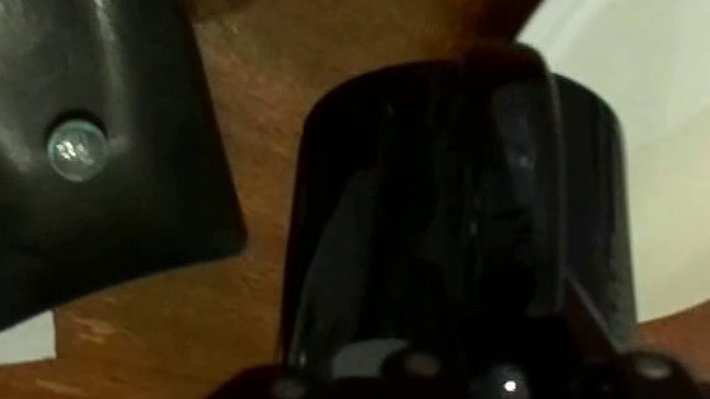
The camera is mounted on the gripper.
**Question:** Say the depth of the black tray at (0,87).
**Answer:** From the viewpoint of this photo, the black tray at (0,87) is 11.0 inches away.

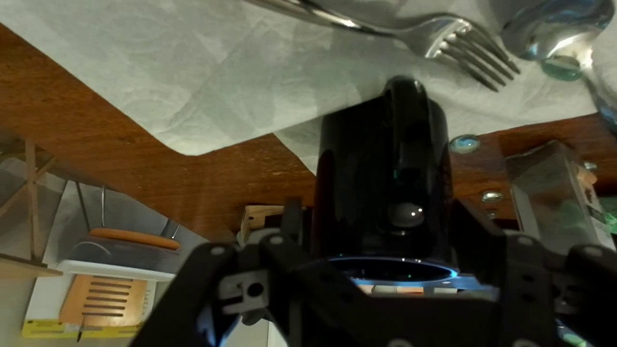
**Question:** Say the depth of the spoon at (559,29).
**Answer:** From the viewpoint of this photo, the spoon at (559,29) is 5.7 inches away.

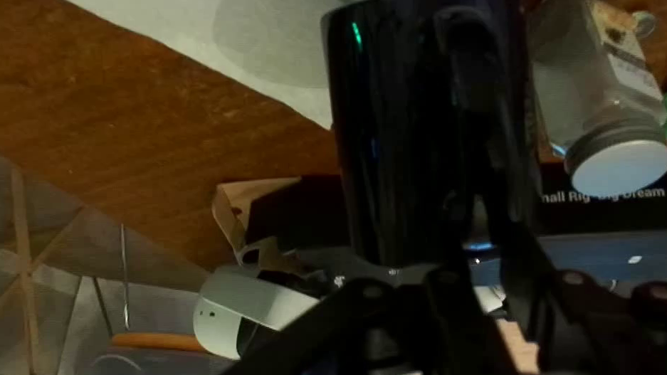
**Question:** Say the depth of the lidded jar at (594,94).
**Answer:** From the viewpoint of this photo, the lidded jar at (594,94) is 8.5 inches away.

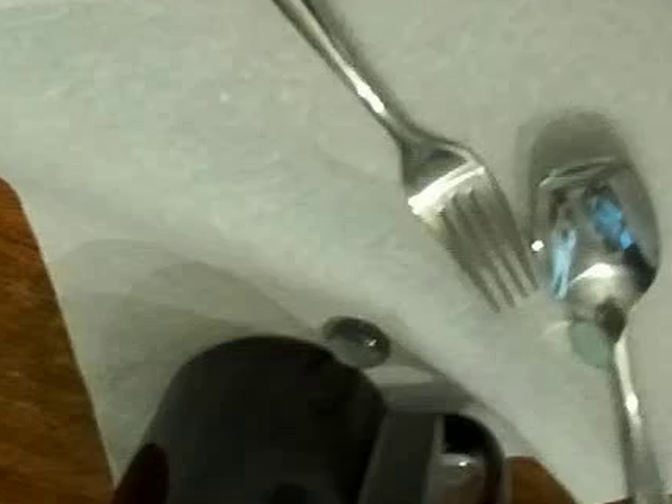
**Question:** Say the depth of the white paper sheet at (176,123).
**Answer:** From the viewpoint of this photo, the white paper sheet at (176,123) is 14.1 inches away.

